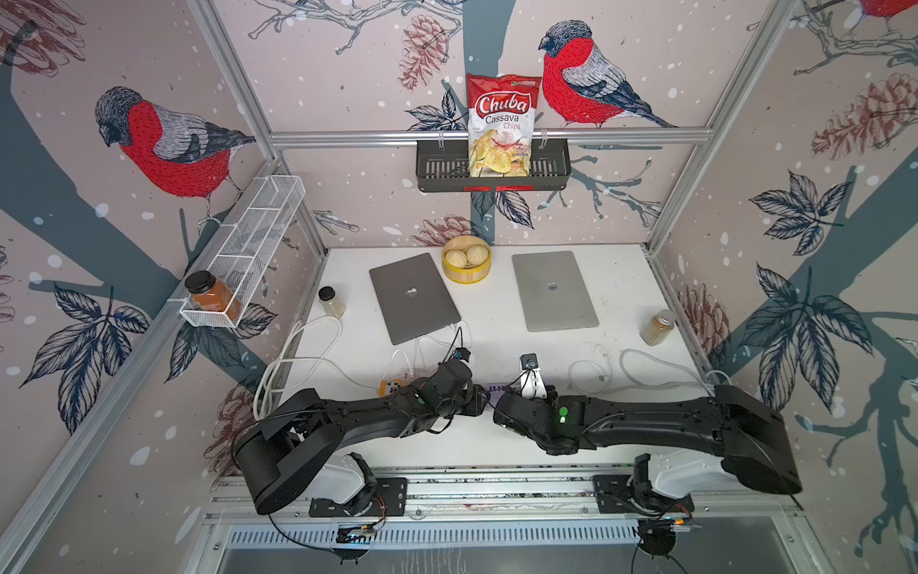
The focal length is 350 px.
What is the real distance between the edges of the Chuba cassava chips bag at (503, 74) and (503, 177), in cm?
25.0
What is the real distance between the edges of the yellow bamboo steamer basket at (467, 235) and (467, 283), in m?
0.186
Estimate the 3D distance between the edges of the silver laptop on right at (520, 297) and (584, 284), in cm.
21.6
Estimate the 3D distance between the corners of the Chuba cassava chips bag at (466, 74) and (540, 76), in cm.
18.5
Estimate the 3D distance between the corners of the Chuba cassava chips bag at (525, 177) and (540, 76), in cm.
24.5
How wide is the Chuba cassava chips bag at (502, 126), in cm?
16.4
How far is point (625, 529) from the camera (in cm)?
70.9
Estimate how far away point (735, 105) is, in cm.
86.9
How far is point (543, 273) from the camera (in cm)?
115.5
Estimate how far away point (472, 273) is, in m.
1.100
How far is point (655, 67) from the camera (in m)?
0.850
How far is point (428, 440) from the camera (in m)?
0.837
